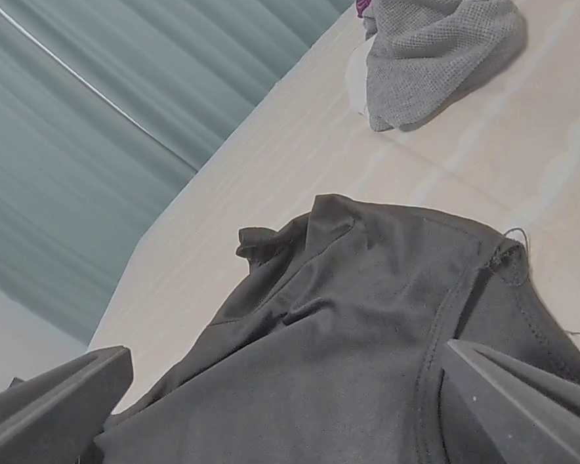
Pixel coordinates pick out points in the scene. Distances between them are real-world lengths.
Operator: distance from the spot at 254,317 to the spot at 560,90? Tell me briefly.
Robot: Straight line: 26 cm.
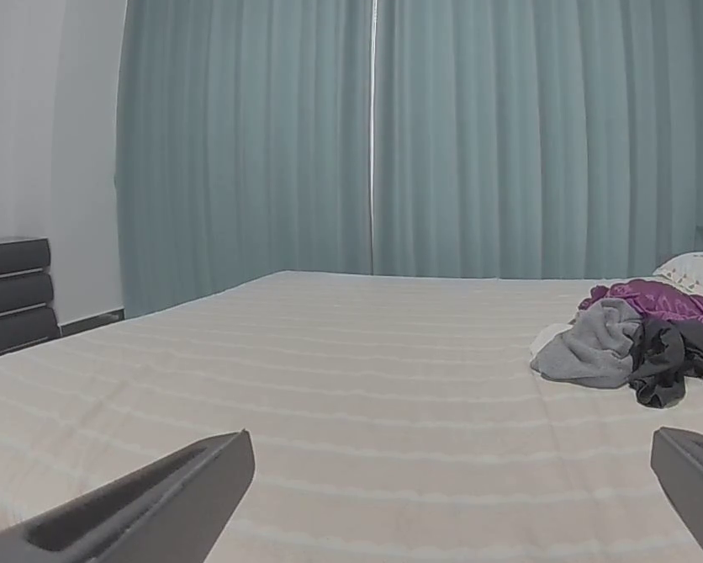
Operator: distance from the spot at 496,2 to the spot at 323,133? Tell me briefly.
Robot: Straight line: 102 cm.
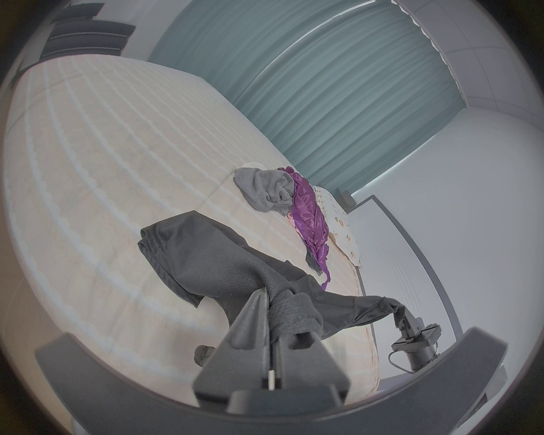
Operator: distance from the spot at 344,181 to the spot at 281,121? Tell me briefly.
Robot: Straight line: 99 cm.
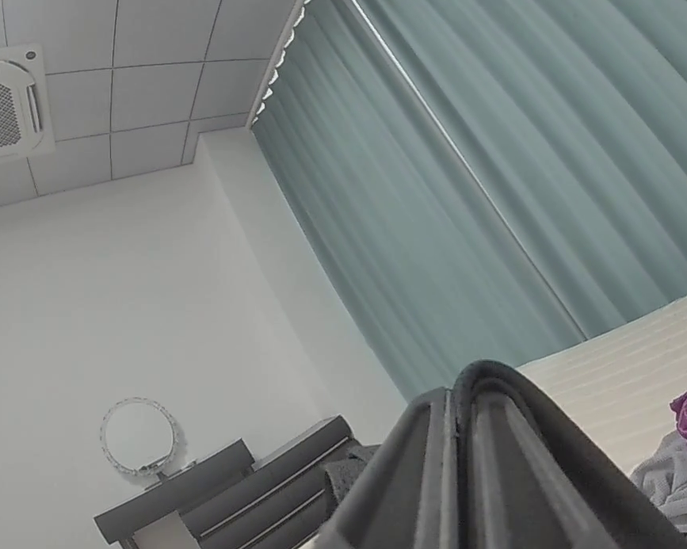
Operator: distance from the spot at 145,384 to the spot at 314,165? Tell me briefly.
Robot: Straight line: 190 cm.
